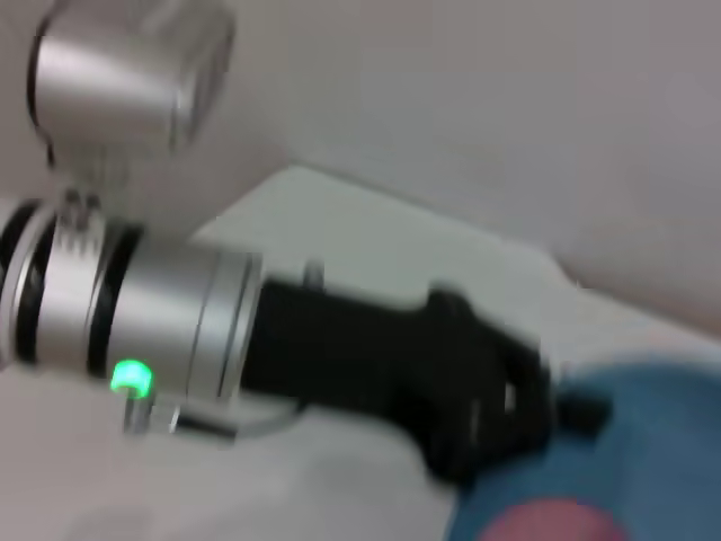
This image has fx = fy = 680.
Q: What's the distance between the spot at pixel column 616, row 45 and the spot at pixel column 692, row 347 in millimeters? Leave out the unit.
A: 209
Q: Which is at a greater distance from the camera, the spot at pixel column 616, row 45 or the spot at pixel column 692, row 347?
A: spot at pixel column 692, row 347
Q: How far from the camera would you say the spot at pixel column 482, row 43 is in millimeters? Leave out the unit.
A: 461
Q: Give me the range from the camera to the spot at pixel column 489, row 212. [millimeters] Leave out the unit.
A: 593
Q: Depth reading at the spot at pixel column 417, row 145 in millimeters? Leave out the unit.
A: 598
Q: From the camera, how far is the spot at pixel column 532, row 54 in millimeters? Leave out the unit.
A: 437
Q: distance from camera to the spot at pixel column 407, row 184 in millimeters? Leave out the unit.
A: 652
